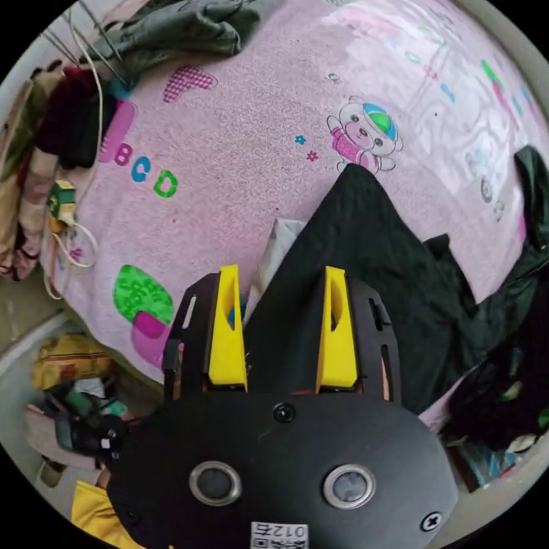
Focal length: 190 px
The estimated depth of the spot at (x=373, y=127) from the camera is 18.2cm.
The camera is separated from the spot at (x=341, y=169) by 20.4cm.
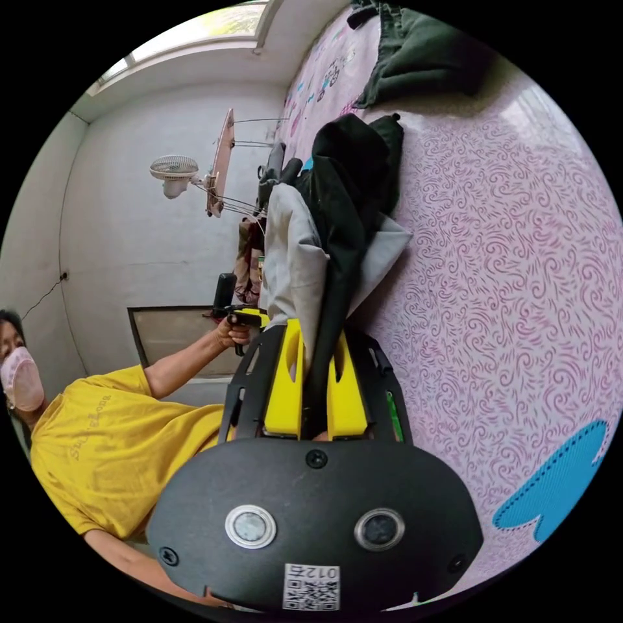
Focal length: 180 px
The estimated depth of the spot at (x=195, y=264) from the camera is 125.9cm.
The camera is separated from the spot at (x=190, y=202) by 104.1cm.
